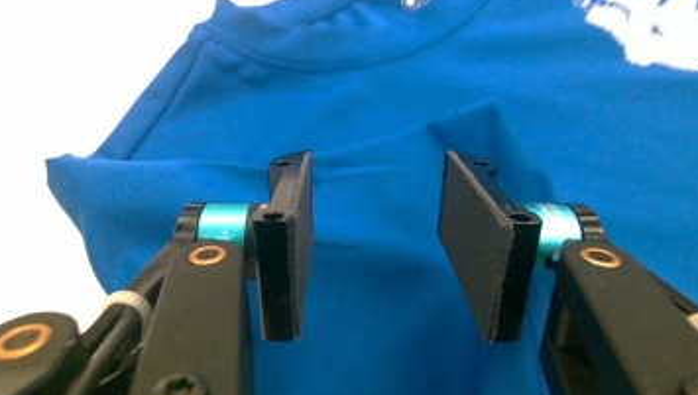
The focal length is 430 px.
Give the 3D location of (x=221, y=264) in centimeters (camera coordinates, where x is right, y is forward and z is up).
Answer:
(-2.1, 6.9, -1.1)

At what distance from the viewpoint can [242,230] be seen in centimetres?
8.0

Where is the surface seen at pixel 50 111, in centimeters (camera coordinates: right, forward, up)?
(-10.8, 14.9, 3.1)

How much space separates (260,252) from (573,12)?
0.539 feet

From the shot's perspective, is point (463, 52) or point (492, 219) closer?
point (492, 219)

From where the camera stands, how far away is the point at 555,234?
8.0cm

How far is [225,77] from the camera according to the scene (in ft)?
0.483

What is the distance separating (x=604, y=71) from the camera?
0.155m

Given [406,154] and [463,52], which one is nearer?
[406,154]

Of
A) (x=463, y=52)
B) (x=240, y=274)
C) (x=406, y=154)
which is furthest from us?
(x=463, y=52)

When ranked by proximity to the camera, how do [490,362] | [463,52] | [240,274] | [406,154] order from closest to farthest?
[240,274] → [490,362] → [406,154] → [463,52]

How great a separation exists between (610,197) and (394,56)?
85mm

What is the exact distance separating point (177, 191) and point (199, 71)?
6.3 cm

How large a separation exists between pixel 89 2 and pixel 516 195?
0.621 feet

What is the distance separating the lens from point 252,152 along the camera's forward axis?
0.138 m

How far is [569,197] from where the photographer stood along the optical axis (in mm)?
129

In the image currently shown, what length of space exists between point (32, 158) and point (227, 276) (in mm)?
117

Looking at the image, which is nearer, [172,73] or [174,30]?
[172,73]

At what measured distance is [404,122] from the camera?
0.143 meters

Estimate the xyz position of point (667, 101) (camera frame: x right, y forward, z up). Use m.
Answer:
(0.111, 0.149, 0.034)

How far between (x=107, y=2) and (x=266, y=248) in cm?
16.5

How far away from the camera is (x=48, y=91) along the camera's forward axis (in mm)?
154

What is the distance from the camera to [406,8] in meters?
0.170
